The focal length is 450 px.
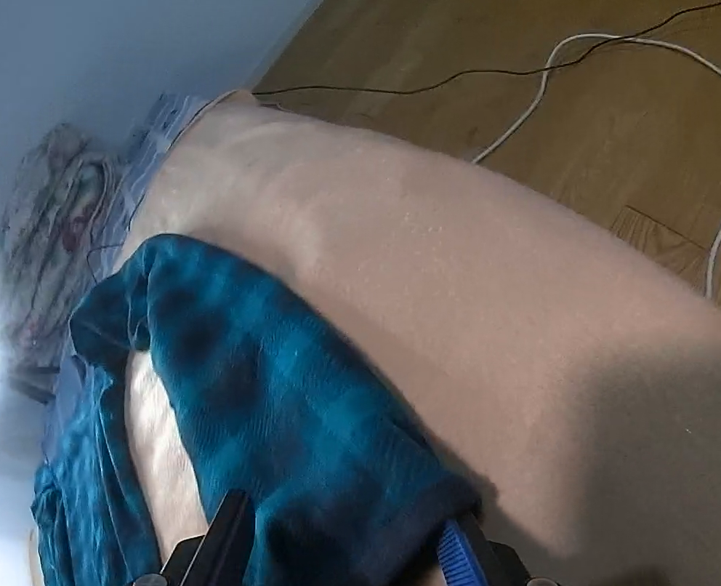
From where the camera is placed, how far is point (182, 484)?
0.24m

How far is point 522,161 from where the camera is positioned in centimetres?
58.1

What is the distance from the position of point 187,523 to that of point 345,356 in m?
0.15

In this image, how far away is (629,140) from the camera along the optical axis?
0.47 metres

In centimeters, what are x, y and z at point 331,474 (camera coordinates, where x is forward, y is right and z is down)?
(13.8, -0.9, 5.9)

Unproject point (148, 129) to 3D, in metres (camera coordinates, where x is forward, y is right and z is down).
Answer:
(1.155, -0.604, -0.511)

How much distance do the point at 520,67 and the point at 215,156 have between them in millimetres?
508

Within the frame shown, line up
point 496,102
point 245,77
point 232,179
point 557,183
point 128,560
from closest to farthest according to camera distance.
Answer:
point 128,560 → point 232,179 → point 557,183 → point 496,102 → point 245,77

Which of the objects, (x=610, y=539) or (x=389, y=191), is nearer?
(x=610, y=539)

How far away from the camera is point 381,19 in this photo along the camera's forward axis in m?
1.06

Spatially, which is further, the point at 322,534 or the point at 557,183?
the point at 557,183

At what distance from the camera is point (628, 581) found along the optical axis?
82mm

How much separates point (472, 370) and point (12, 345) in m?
1.42

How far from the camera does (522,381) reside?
12.8cm

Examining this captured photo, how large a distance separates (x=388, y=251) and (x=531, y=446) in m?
0.10

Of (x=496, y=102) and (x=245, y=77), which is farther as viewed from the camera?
(x=245, y=77)

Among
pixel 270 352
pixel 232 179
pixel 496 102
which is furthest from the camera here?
pixel 496 102

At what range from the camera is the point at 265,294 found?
21.8cm

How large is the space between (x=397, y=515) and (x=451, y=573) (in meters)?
0.03

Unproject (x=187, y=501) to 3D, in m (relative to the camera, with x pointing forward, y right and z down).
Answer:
(0.228, -0.102, 0.119)

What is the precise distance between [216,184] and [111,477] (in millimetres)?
269

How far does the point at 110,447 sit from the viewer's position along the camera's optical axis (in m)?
0.32

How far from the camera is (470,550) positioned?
0.08m
